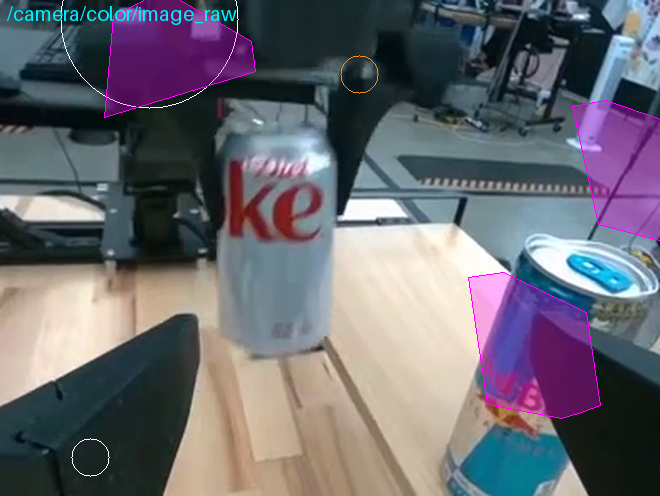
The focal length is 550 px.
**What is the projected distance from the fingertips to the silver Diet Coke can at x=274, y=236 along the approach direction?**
16.5 cm

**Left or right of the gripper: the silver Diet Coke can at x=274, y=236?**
Left

